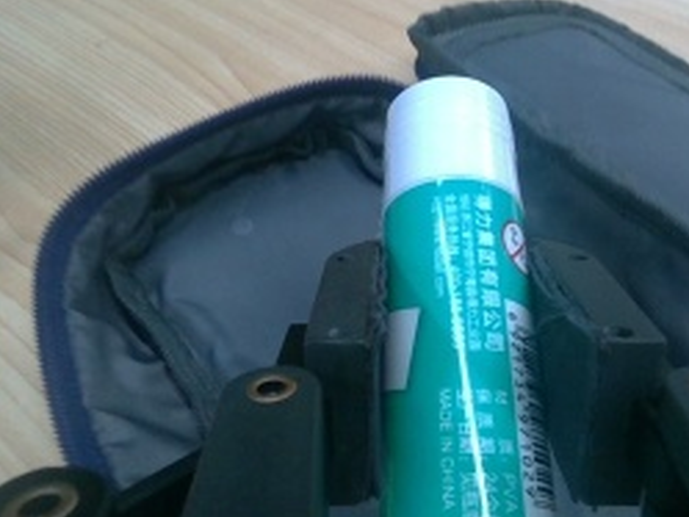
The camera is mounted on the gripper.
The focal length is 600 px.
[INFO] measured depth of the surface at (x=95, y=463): 13.8 centimetres
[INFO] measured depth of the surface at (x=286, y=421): 6.5 centimetres
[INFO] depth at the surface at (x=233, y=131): 19.5 centimetres
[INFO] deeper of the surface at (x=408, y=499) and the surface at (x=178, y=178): The surface at (x=178, y=178)
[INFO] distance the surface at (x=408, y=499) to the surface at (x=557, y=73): 17.8 centimetres
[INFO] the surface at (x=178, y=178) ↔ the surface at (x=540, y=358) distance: 14.2 centimetres
